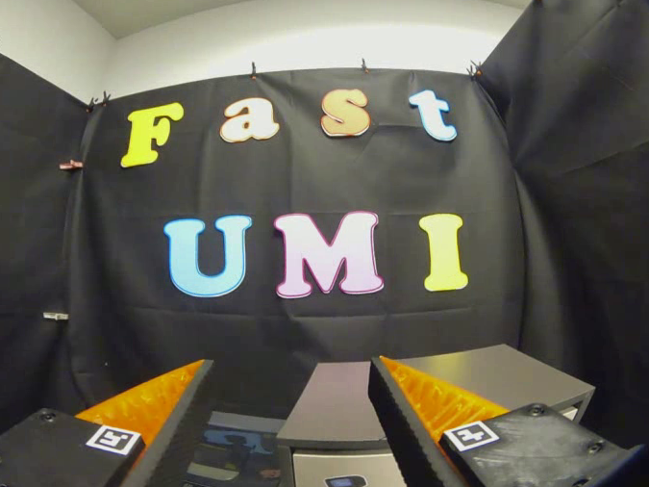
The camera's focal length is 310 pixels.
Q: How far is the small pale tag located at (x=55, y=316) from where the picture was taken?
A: About 813 millimetres.
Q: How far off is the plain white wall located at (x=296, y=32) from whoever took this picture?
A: Its depth is about 1349 millimetres.
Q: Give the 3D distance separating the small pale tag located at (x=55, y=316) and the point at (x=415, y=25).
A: It's about 2401 millimetres.
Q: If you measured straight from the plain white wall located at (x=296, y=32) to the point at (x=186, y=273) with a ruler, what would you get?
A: That's roughly 1528 millimetres.
